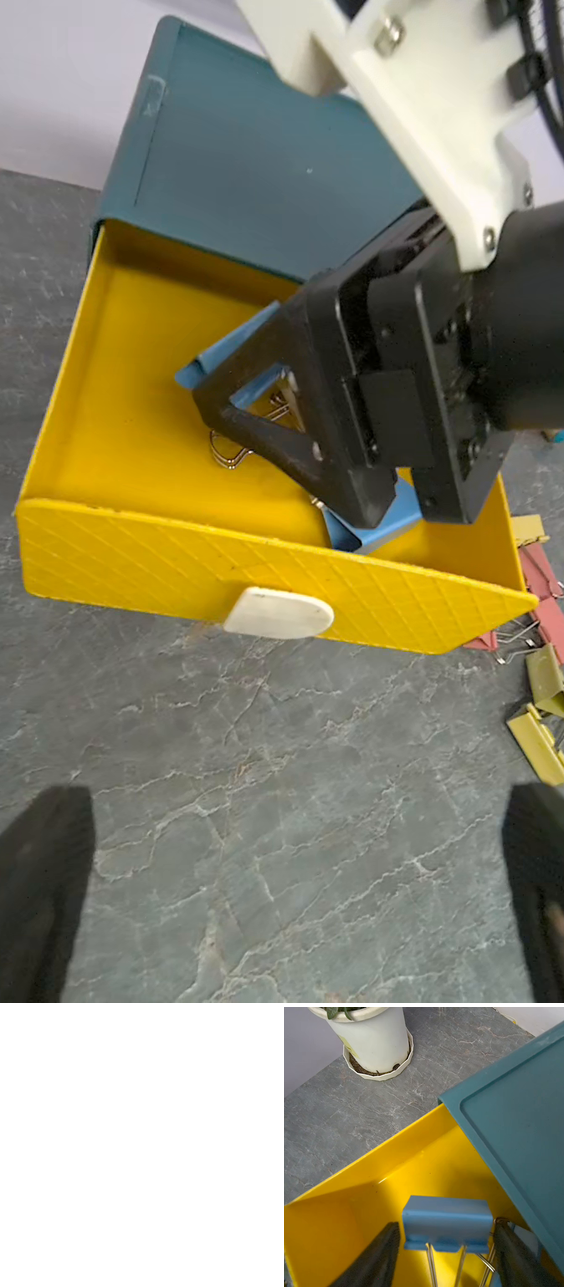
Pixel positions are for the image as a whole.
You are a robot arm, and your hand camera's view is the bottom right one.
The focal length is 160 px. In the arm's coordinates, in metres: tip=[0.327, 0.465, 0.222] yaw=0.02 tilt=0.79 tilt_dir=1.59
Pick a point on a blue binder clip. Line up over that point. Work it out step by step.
Blue binder clip: pixel (447, 1215)
Where the gripper would land: (446, 1233)
Offset right in the image: about 0.000 m
Offset up in the image: about 0.010 m
Image right, in the arm's axes = (cos(yaw), sin(yaw)) = (cos(0.02), sin(0.02)) = (1.000, 0.020)
Image up, in the arm's axes = (-sin(yaw), cos(yaw)) = (-0.020, 1.000)
Move = offset right * image right + offset up * image up = 0.000 * (1.000, 0.020) + 0.010 * (-0.020, 1.000) = (0.000, 0.010) m
Goal = tip + move = (0.327, 0.465) + (0.000, 0.010) = (0.327, 0.475) m
Distance to move = sqrt(0.000^2 + 0.010^2) = 0.010 m
Already lined up (within 0.02 m)? 0.010 < 0.02, so yes
